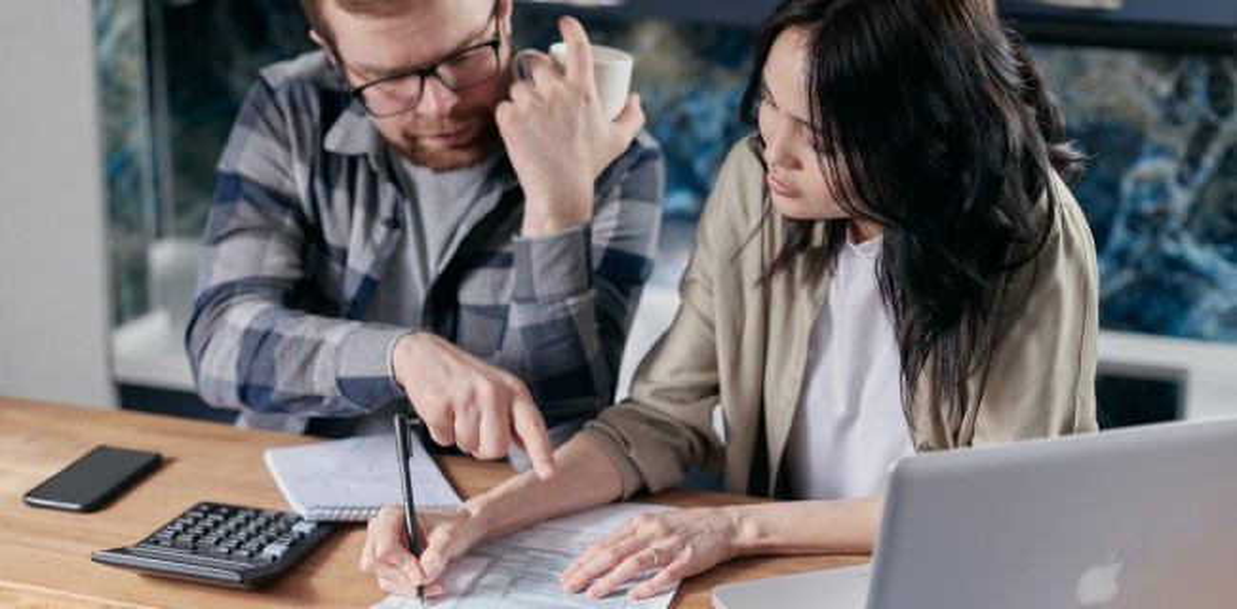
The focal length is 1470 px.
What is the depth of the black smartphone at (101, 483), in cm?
156.1
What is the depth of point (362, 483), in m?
1.575
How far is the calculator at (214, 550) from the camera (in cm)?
138.6
